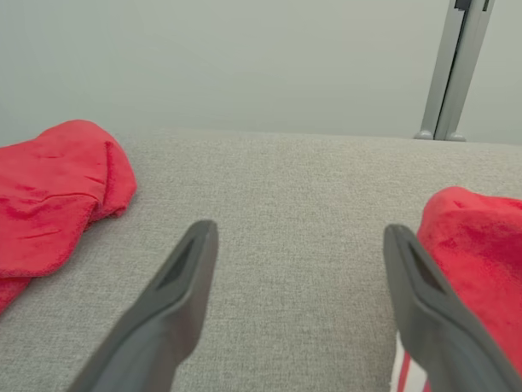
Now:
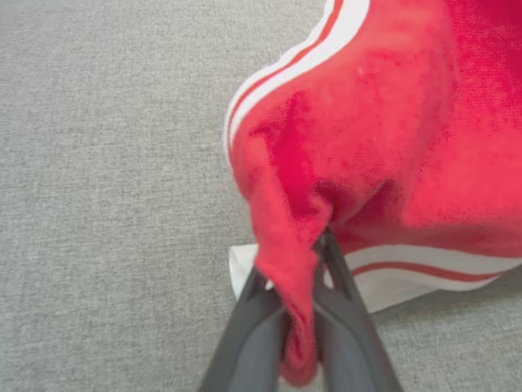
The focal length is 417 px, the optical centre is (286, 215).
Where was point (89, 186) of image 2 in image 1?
[216, 357]
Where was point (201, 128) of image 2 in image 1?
[304, 311]
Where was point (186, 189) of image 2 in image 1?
[292, 369]
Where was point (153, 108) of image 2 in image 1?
[265, 287]
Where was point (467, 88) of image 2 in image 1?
out of view
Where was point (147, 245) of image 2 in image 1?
out of view
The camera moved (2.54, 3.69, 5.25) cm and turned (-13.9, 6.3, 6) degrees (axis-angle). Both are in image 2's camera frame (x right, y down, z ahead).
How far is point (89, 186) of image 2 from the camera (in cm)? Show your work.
Match in image 1: (216, 357)
Lens distortion: small
Corrected for the turn = (216, 357) rotated by (13.9, -6.3, -6) degrees = (182, 261)
Disparity in x = 182 - 89 = 93 px
Pixels from centre = 182 - 286 = -104 px
Depth = (focal length * move right - pixels from centre * move ahead) / disparity = (417 * 2.54 - (-104) * 5.25) / 93 = (1059.18 - (-546)) / 93 = 1605.18 / 93 = 17.3 cm
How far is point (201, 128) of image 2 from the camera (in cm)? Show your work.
Match in image 1: (304, 311)
Lens distortion: small
Corrected for the turn = (304, 311) rotated by (13.9, -6.3, -6) degrees = (263, 208)
Disparity in y = 208 - 128 = 80 px
Pixels from centre = 208 - 215 = -7 px
Depth = (focal length * move down - pixels from centre * move ahead) / disparity = (417 * 3.69 - (-7) * 5.25) / 80 = (1538.73 - (-36.75)) / 80 = 1575.48 / 80 = 19.7 cm
